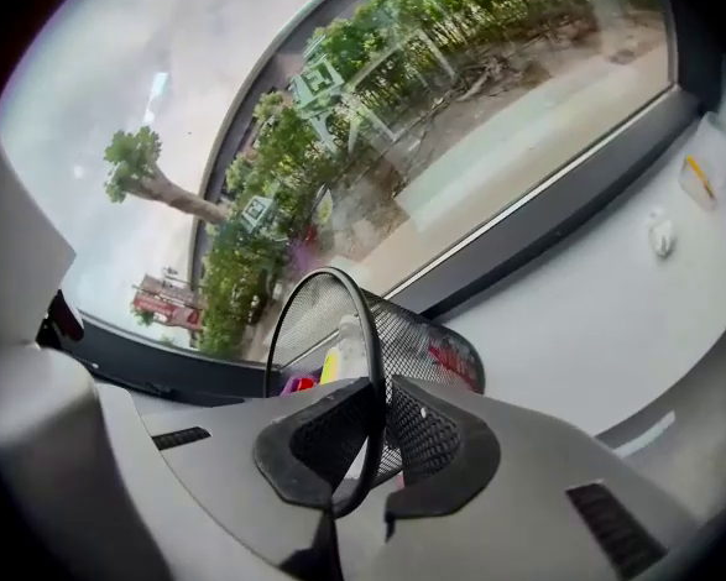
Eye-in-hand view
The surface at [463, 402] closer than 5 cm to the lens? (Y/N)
N
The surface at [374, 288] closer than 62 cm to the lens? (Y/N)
Y
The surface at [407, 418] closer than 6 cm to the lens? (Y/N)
N
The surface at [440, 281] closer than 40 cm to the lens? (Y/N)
Y
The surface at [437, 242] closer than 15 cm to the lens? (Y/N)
N
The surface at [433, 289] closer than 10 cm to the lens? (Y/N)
N
